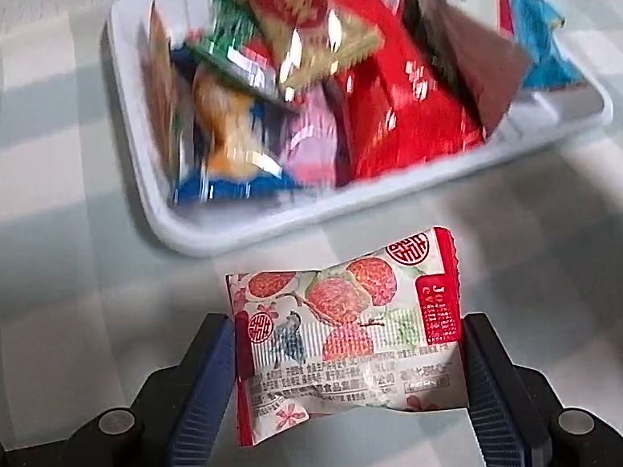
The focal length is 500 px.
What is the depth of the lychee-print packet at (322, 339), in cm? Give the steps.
Physical size ≈ 5.4 cm
Edge pixels: (237, 355), (460, 315)
Size in the image = sqrt((460 - 237)^2 + (355 - 315)^2) = 227 px
Distance = focal length * physical size / size in the image = 500 * 5.4 / 227 = 11.9 cm
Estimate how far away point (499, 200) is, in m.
0.259
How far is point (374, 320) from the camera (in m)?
0.111
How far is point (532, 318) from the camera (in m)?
0.220
